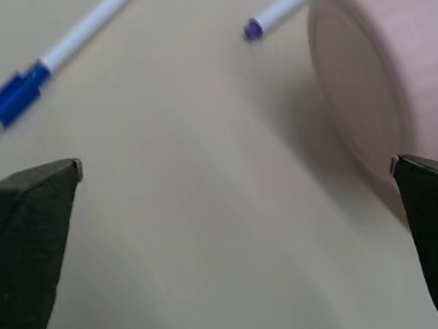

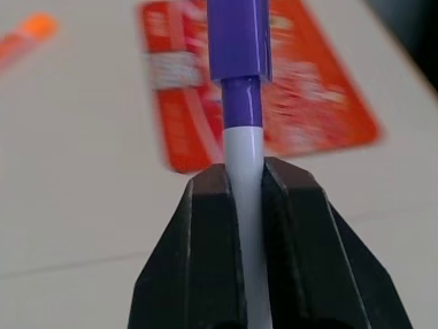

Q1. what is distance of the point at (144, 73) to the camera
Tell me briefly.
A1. It's about 49.4 cm away.

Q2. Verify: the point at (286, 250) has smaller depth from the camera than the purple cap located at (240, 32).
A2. Yes.

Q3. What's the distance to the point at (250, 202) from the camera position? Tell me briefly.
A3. Close to 9.1 cm.

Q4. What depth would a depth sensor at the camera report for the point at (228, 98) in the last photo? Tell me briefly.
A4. That's 10.1 cm.

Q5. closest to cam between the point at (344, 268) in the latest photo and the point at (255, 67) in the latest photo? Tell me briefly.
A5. The point at (344, 268) in the latest photo, I think.

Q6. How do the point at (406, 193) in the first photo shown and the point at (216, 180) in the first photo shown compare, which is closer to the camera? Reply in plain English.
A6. Looks like the point at (406, 193) in the first photo shown.

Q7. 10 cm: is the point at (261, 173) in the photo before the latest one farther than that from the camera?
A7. Yes.

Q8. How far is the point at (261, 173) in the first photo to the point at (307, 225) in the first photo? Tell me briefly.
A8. Roughly 3.1 cm.

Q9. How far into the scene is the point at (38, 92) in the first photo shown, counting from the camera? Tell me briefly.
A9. I'd say 23.6 cm.

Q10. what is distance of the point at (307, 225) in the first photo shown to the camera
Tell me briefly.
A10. Roughly 18.9 cm from the viewpoint.

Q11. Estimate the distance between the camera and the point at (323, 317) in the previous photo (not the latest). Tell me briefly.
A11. Approximately 17.2 cm.

